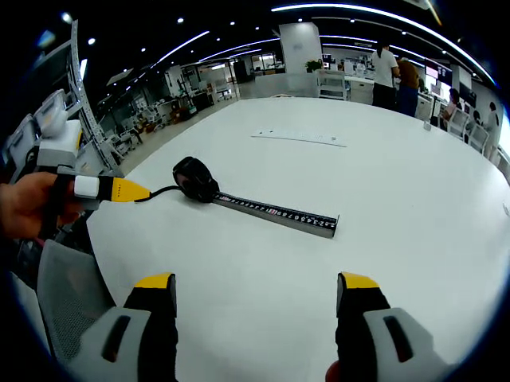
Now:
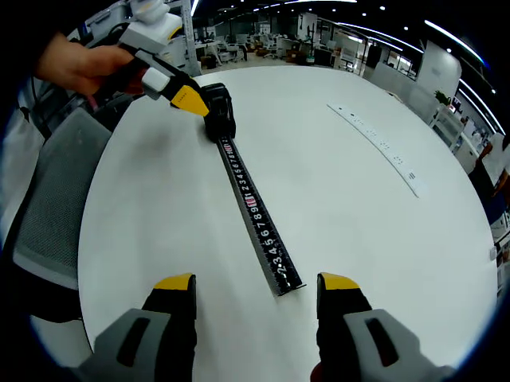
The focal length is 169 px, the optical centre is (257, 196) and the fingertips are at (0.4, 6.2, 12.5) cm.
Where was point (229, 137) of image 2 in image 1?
[217, 192]
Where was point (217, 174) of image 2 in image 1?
[233, 217]
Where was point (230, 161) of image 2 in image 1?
[236, 203]
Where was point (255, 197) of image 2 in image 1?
[272, 208]
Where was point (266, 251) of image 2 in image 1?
[306, 223]
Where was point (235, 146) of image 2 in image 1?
[228, 194]
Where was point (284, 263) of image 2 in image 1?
[319, 219]
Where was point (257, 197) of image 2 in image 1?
[274, 207]
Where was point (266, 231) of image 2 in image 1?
[296, 216]
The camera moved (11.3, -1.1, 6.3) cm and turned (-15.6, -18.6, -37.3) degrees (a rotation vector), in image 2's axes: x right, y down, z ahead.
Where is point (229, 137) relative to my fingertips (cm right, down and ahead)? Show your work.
Same point in image 1: (217, 192)
Lens distortion: small
Corrected for the turn = (217, 192) rotated by (15.6, 18.6, 37.3) degrees = (295, 141)
Disparity in x = 295 − 229 = 66 px
Pixels from centre = 295 − 257 = 38 px
Depth = (focal length × move right − pixels from centre × move ahead) / disparity = (169 × 11.3 − 38 × 6.3) / 66 = (1909.7 − 239.4) / 66 = 1670.3 / 66 = 25.3 cm
Right of the camera ≈ -4.4 cm
Down from the camera ≈ -9.3 cm
From the fingertips = (right, down, depth) − fingertips = (-4.4, -9.3, 25.3) − (0.4, 6.2, 12.5) = (-4.8, -15.5, 12.8) cm
Would closing now pinch that exact spot? no
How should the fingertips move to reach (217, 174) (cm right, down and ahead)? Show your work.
Same point in image 1: (233, 217)
Lens distortion: small
Corrected for the turn = (233, 217) rotated by (15.6, 18.6, 37.3) degrees = (292, 172)
Disparity in x = 292 − 217 = 75 px
Pixels from centre = 292 − 257 = 35 px
Depth = (focal length × move right − pixels from centre × move ahead) / disparity = (169 × 11.3 − 35 × 6.3) / 75 = (1909.7 − 220.5) / 75 = 1689.2 / 75 = 22.5 cm
Right of the camera ≈ -5.6 cm
Down from the camera ≈ -2.9 cm
From the fingertips = (right, down, depth) − fingertips = (-5.6, -2.9, 22.5) − (0.4, 6.2, 12.5) = (-6.0, -9.1, 10.0) cm
Would closing now pinch that exact spot? no
